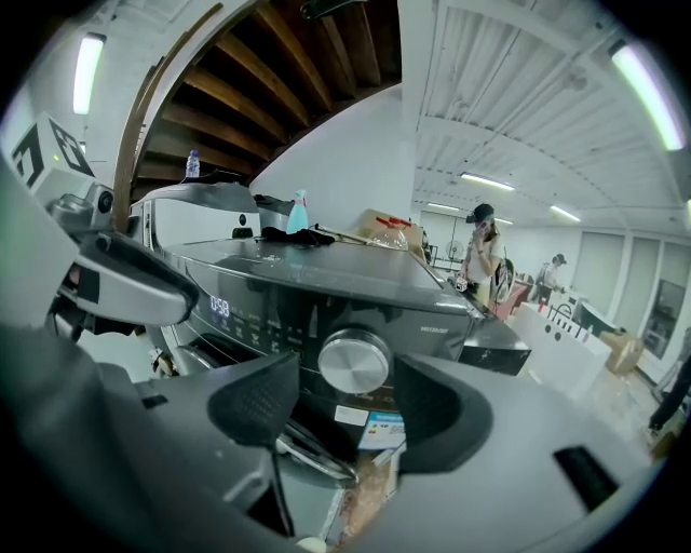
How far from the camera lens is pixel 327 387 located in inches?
6.33

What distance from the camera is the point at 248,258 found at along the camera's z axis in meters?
0.229

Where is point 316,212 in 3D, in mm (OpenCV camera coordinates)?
(-290, -624, 1602)

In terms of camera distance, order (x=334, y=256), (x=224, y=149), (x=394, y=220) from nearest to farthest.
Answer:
1. (x=334, y=256)
2. (x=394, y=220)
3. (x=224, y=149)

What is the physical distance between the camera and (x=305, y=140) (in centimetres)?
138.8

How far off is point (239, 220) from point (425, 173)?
4361 mm

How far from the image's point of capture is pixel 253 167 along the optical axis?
5.010 feet

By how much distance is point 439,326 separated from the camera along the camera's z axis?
0.130 m

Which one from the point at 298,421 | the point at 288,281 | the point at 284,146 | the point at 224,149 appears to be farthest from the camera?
the point at 284,146

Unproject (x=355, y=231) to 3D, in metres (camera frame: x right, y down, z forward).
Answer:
(0.084, -0.328, 1.268)

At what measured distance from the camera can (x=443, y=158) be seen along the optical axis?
2.552 meters

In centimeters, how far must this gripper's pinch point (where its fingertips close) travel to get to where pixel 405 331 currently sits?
6.8

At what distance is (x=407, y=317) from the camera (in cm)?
13.4

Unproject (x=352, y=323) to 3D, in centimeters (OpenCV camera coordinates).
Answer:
(0.7, 4.6, 14.3)

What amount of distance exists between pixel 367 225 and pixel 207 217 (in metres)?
1.202

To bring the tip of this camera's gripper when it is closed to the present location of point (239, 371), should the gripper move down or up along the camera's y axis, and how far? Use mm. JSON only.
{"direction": "up", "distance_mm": 17}

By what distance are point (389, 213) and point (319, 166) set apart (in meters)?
0.850

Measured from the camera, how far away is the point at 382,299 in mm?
138

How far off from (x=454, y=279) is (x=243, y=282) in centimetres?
140.4

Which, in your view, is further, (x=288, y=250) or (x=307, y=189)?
(x=307, y=189)

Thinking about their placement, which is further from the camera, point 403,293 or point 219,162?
point 219,162

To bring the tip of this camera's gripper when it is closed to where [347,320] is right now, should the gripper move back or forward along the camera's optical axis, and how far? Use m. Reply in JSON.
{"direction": "forward", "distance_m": 0.037}

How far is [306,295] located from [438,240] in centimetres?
696.8

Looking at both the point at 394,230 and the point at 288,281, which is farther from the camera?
the point at 394,230

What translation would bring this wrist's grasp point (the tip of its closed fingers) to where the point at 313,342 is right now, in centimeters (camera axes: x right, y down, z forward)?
(-2.4, 1.7, 4.7)

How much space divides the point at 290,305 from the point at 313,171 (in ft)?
5.649

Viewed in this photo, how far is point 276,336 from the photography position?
0.529 ft
